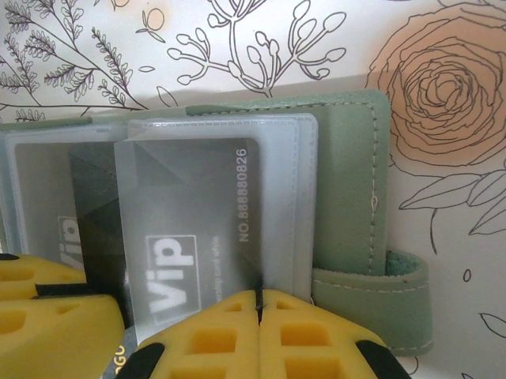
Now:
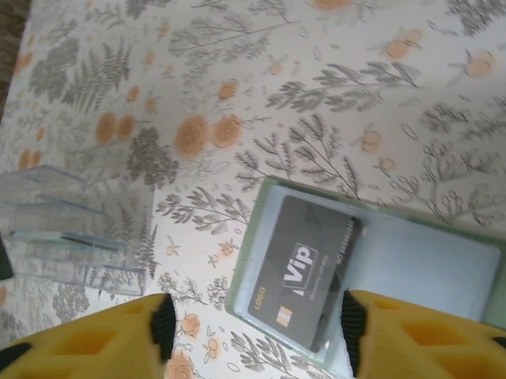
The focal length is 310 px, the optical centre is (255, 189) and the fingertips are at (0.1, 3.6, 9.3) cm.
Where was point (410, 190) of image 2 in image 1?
[200, 55]
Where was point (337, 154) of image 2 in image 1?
[82, 29]
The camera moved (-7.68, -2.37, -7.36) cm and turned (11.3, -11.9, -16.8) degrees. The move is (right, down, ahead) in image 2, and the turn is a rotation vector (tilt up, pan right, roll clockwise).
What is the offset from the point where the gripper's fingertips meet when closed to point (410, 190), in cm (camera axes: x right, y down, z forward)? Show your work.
Match in image 1: (200, 55)
Lens distortion: small
With the camera's turn undone = (200, 55) rotated by (-11.3, 11.9, 16.8) degrees = (295, 122)
Parallax in x = 295 - 410 = -115 px
Pixels from centre = 295 - 255 = 40 px
Depth = (focal length * move right - pixels from centre * move ahead) / parallax = (310 * (-7.68) - 40 * (-7.36)) / (-115) = (-2380.8 - (-294.4)) / (-115) = -2086.4 / (-115) = 18.1 cm
Right of the camera = (x - centre x) * depth / focal length = (410 - 255) * 18.1 / 310 = 9.1 cm
Down from the camera = (y - centre y) * depth / focal length = (190 - 189) * 18.1 / 310 = 0.1 cm
From the fingertips = (right, down, depth) - fingertips = (9.1, 0.1, 18.1) - (0.1, 3.6, 9.3) = (9.0, -3.5, 8.8) cm
Between the fingers? no
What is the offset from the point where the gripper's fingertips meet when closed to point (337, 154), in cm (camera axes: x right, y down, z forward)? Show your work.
Match in image 1: (82, 29)
Lens distortion: small
With the camera's turn undone = (82, 29) rotated by (-11.3, 11.9, 16.8) degrees = (204, 80)
Parallax in x = 204 - 337 = -133 px
Pixels from centre = 204 - 255 = -51 px
Depth = (focal length * move right - pixels from centre * move ahead) / parallax = (310 * (-7.68) - (-51) * (-7.36)) / (-133) = (-2380.8 - 375.36) / (-133) = -2756.16 / (-133) = 20.7 cm
Right of the camera = (x - centre x) * depth / focal length = (337 - 255) * 20.7 / 310 = 5.5 cm
Down from the camera = (y - centre y) * depth / focal length = (154 - 189) * 20.7 / 310 = -2.3 cm
From the fingertips = (right, down, depth) - fingertips = (5.5, -2.3, 20.7) - (0.1, 3.6, 9.3) = (5.4, -5.9, 11.4) cm
Between the fingers? no
